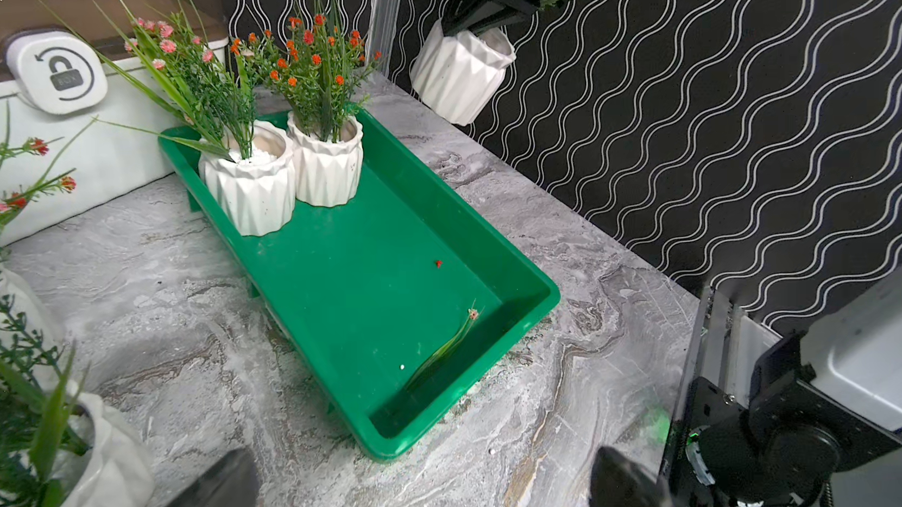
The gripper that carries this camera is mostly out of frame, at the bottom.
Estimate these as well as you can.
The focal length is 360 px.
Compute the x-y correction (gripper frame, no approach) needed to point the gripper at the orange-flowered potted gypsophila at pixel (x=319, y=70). Shift it 4.1 inches left and 3.4 inches up.
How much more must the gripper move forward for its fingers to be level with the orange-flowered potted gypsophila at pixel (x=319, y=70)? The orange-flowered potted gypsophila at pixel (x=319, y=70): 13.4 inches.
